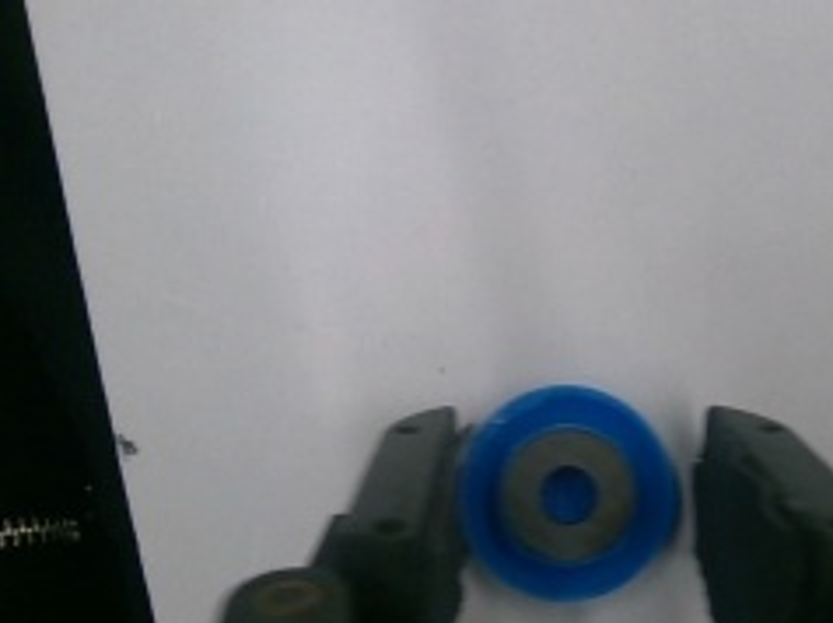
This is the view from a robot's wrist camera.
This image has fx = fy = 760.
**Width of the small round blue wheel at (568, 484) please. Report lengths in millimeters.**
Something like 28 mm.

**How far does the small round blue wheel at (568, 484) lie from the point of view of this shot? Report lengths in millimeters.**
I'd estimate 106 mm.

